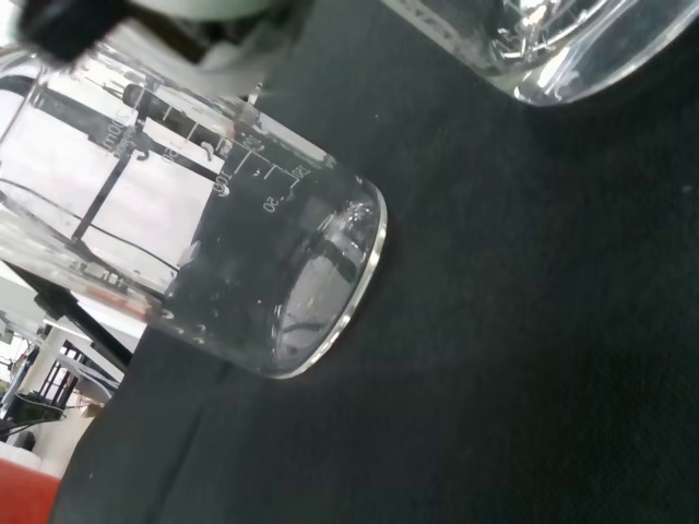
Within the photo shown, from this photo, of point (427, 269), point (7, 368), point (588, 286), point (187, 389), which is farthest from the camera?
point (7, 368)

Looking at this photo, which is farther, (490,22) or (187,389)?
(187,389)

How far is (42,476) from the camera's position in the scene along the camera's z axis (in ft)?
1.488

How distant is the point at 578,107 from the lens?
0.418 ft

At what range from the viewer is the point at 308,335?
0.172 meters

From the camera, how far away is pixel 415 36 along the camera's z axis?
24.7 centimetres

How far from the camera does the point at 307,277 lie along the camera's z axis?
0.170 metres

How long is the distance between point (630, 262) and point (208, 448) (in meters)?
0.162

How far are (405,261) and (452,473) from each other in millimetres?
63

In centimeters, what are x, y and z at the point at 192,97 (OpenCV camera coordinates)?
(-3.8, -4.0, 16.1)

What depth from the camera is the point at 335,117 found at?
0.294 m

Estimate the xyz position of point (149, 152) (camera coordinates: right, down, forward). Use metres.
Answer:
(-0.046, -0.025, 0.153)

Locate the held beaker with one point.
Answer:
(218, 251)

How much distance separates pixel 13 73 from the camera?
137 millimetres

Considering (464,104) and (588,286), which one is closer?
(588,286)

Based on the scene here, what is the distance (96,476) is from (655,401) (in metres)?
0.335

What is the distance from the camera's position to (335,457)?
141 millimetres
